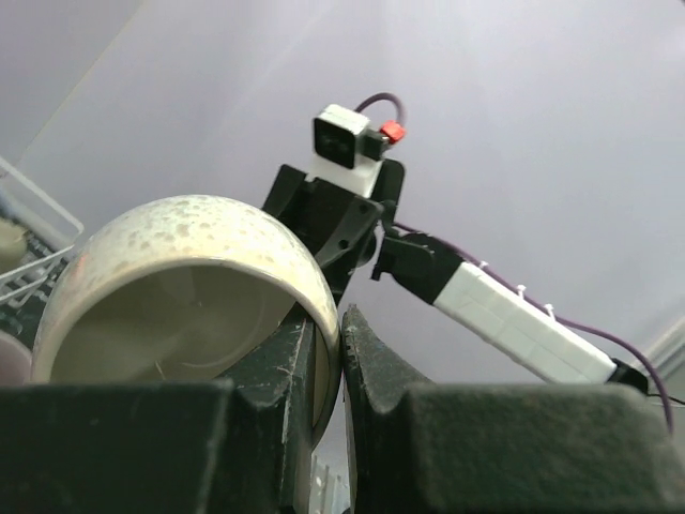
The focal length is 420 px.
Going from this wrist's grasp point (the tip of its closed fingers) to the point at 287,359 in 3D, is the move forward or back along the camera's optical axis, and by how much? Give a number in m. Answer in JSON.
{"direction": "back", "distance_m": 0.057}

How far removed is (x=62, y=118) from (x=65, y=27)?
0.526 ft

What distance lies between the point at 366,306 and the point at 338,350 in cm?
59.8

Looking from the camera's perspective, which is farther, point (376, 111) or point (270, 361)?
point (376, 111)

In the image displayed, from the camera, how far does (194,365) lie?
160mm

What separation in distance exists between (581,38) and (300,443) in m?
0.77

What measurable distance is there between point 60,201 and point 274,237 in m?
0.79

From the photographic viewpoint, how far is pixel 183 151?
71.3cm

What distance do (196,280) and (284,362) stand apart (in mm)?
73

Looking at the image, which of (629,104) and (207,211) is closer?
(207,211)

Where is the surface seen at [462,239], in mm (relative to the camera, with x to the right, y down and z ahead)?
(213, -34, 698)

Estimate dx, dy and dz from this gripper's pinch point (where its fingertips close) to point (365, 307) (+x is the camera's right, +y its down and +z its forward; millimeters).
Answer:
(54, 63, 570)

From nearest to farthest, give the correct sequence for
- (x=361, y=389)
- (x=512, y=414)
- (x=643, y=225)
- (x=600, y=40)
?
(x=512, y=414) → (x=361, y=389) → (x=600, y=40) → (x=643, y=225)

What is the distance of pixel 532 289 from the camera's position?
706mm

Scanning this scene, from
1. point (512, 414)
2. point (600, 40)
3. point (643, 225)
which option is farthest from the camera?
point (643, 225)

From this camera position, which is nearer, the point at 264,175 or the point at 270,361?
the point at 270,361

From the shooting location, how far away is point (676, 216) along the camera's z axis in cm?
68.0

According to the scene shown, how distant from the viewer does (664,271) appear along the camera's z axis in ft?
2.28

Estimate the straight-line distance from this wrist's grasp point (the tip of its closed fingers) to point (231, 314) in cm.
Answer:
3.9

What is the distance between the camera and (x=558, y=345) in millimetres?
406

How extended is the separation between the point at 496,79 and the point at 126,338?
67.9cm

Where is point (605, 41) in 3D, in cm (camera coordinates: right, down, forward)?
(41.7, -33.7, 63.9)

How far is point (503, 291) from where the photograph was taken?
408 millimetres

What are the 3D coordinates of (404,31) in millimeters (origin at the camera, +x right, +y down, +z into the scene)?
(108, -357, 652)

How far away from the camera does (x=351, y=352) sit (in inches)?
3.87

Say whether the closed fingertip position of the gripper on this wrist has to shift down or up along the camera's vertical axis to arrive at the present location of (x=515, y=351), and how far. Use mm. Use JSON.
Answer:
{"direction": "down", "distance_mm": 72}

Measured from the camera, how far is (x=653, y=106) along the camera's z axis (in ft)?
2.14
